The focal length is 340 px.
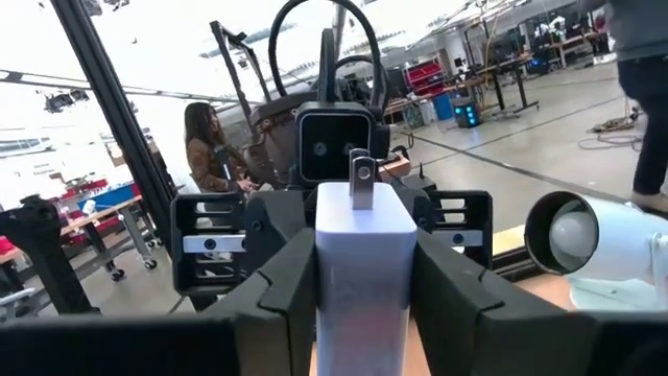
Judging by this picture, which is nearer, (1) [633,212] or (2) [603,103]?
(1) [633,212]

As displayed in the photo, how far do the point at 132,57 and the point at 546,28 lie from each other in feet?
20.550

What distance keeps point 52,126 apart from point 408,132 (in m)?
5.550

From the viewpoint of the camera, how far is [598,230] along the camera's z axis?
39.0cm

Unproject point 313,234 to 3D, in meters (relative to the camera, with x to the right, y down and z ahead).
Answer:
(-0.006, 0.014, 0.100)

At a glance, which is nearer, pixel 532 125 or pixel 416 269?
pixel 416 269

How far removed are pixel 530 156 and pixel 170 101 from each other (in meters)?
4.671

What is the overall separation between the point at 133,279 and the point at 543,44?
23.416 ft

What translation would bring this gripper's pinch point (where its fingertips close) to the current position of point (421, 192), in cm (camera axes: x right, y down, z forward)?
(3.8, -1.5, 7.8)

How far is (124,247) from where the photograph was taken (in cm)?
453.5

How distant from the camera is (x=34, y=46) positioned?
3485 millimetres

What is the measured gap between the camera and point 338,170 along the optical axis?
218 mm

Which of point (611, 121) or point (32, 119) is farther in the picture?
point (32, 119)

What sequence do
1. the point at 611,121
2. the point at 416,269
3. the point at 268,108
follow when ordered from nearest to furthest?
the point at 416,269
the point at 268,108
the point at 611,121

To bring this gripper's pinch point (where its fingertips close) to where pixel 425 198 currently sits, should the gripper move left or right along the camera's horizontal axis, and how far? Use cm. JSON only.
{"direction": "right", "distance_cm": 4.0}

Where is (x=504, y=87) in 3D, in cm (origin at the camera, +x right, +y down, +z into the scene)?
(299.2, -173.5, 586.8)

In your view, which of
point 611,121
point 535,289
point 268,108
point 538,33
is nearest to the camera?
point 268,108

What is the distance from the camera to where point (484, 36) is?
571.2 cm

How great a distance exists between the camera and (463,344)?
6.6cm

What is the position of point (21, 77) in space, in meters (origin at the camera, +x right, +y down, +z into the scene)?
(-3.222, -1.129, 3.487)

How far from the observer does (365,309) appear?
9.5cm

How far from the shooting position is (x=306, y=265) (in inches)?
3.09

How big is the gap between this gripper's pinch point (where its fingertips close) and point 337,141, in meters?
0.112

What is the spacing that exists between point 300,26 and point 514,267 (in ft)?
16.555

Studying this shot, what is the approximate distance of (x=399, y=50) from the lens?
5.939 meters

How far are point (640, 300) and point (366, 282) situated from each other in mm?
548

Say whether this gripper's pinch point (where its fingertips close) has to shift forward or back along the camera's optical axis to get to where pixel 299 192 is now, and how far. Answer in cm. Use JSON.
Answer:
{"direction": "forward", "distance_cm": 7.0}
